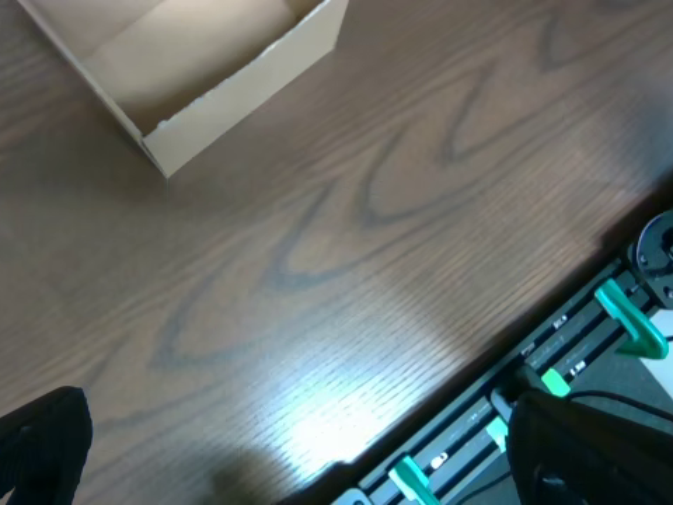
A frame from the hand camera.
What tool-frame translation puts the tip on the box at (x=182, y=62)? Measure in mm. To get to the box: 100 millimeters to the left, 48 millimeters up and 362 millimeters forward.
